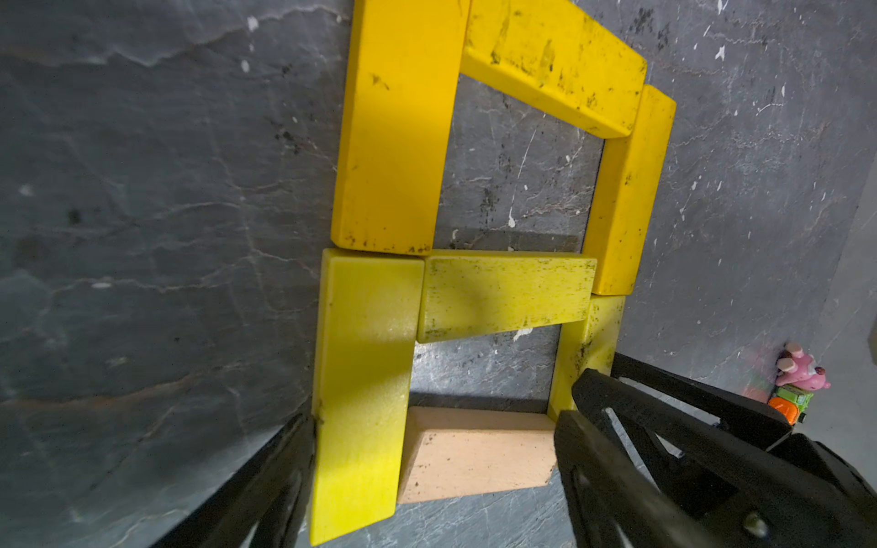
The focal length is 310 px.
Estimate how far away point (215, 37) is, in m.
0.074
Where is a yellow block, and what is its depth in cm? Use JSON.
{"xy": [370, 286], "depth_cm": 9.0}
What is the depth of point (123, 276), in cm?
7.5
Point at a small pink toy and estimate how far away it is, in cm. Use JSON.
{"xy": [793, 366], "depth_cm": 37.5}
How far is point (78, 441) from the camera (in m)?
0.077
